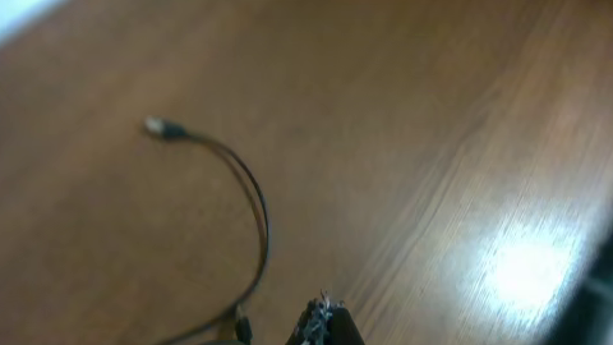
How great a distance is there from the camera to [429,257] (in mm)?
383

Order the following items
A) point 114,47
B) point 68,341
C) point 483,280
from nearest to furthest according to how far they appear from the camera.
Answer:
point 68,341 → point 483,280 → point 114,47

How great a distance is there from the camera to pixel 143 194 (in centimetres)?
36.4

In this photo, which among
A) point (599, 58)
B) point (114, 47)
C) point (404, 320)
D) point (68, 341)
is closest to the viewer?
point (68, 341)

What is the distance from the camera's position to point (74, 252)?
0.338 m

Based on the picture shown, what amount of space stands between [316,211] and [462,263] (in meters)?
0.150

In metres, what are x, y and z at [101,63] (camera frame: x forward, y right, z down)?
(0.407, -0.193, -0.103)

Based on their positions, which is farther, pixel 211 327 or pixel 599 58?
pixel 599 58

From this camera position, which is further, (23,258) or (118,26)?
(118,26)

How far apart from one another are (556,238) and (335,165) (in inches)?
9.67

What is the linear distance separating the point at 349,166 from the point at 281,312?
0.150 meters

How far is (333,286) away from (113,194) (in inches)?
8.01

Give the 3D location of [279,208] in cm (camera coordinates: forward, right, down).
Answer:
(37.8, -2.4, 3.3)

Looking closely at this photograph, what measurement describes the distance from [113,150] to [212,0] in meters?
0.197

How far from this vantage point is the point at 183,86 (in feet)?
1.349

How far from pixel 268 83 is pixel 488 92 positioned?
255mm

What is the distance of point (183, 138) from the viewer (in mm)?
390

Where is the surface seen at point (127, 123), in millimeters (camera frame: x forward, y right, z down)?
(387, -162, -44)

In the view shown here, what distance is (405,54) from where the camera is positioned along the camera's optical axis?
47.4 centimetres

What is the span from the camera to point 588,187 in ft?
1.465

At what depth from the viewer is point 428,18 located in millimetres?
503

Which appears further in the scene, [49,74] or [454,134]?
[454,134]

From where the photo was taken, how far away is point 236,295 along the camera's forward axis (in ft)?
1.127
